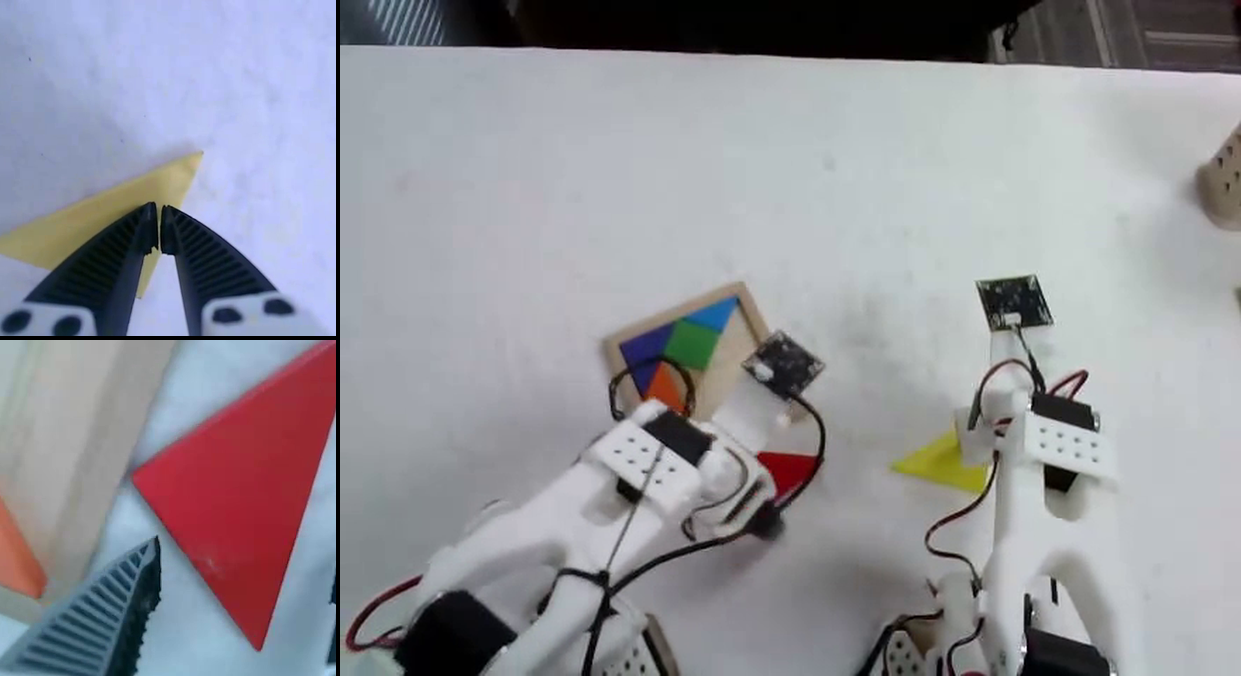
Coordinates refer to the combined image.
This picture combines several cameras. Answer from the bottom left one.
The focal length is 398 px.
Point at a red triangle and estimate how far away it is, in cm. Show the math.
Location: (254, 482)
Edges: (172, 443), (311, 487)
Span in pixels = √((311 − 172)² + (487 − 443)²) = 146 px
Real span ≈ 4.1 cm
Distance = focal length × real span ÷ span in pixels = 398 × 4.1 ÷ 146 = 11.2 cm
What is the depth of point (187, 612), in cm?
13.0
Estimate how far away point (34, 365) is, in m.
0.108
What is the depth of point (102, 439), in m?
0.113
